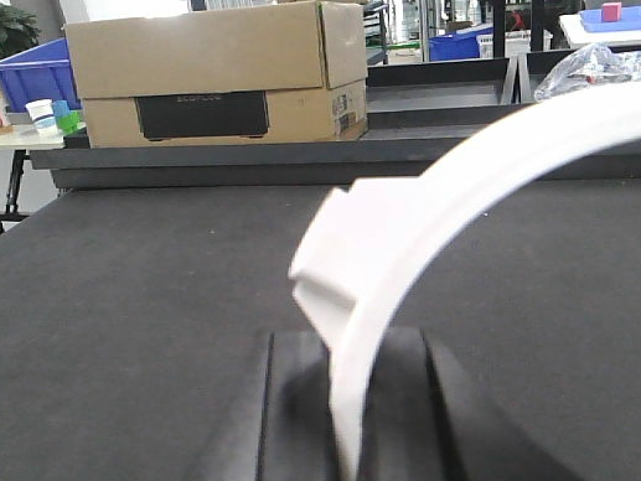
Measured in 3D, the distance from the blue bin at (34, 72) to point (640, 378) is 173.0 cm.
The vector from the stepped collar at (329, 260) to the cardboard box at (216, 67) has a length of 96.8 cm.
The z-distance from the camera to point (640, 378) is 53.5 cm.
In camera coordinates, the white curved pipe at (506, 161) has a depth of 9.0 cm.
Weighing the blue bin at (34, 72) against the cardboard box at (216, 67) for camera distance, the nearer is the cardboard box.
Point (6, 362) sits 70.5 cm from the camera.
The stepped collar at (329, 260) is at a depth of 9.5 cm.
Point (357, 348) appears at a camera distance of 9.0 cm.
